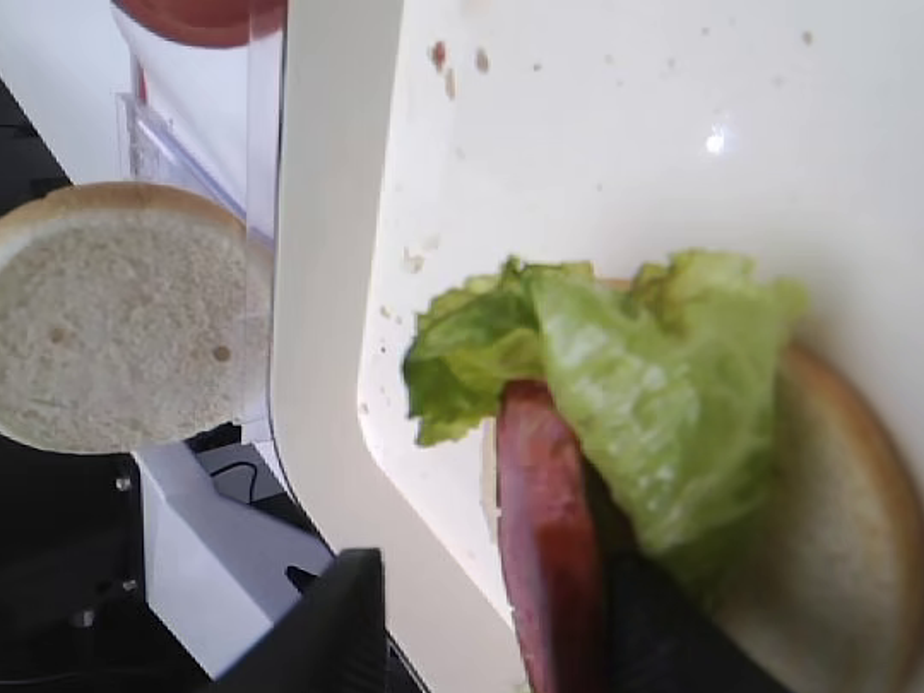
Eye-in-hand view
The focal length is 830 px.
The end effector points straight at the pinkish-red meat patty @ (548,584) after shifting 0.7 centimetres to the right and 0.7 centimetres up.
